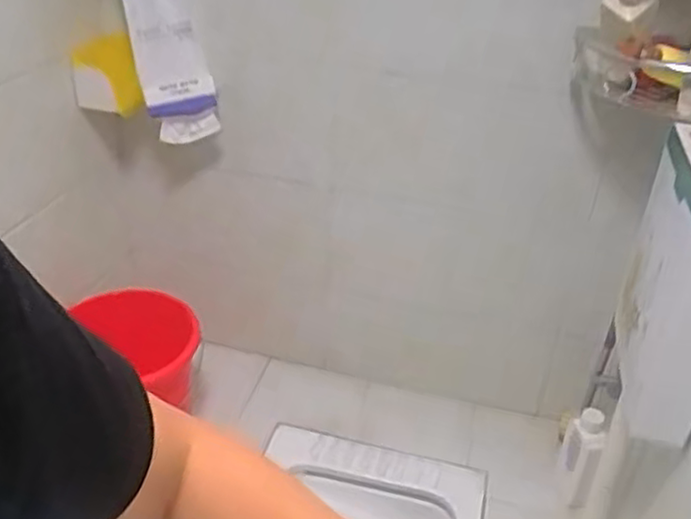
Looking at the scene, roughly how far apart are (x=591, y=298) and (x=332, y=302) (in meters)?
0.742

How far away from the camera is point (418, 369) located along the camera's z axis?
6.953 ft

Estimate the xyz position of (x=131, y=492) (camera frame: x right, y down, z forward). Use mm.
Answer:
(-101, 110, 322)

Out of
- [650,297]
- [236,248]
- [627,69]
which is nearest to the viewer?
[650,297]

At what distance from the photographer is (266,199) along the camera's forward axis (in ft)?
6.334

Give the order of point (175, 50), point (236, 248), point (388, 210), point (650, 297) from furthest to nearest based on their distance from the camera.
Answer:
point (236, 248), point (388, 210), point (175, 50), point (650, 297)

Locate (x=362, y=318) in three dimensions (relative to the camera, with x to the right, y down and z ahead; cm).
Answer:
(5.1, 18.1, 210.4)

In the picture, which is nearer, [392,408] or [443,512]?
[443,512]

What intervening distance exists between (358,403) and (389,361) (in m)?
0.161

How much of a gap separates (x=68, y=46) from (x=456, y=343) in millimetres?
1320

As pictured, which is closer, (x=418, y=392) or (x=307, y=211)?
(x=307, y=211)

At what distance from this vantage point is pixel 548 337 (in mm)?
1911

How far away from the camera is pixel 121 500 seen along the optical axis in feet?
1.034

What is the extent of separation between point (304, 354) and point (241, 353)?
0.216 meters

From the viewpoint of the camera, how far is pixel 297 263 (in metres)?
2.044

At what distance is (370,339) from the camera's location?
7.017 ft

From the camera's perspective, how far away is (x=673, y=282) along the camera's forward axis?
109.5cm

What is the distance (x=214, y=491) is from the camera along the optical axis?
383mm

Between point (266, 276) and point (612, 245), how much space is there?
39.08 inches

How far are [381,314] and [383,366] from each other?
0.188 m

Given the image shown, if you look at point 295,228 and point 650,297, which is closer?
point 650,297

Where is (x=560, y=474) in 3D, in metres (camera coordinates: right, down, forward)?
(0.550, 0.551, 1.782)

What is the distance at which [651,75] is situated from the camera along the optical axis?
132.3 cm
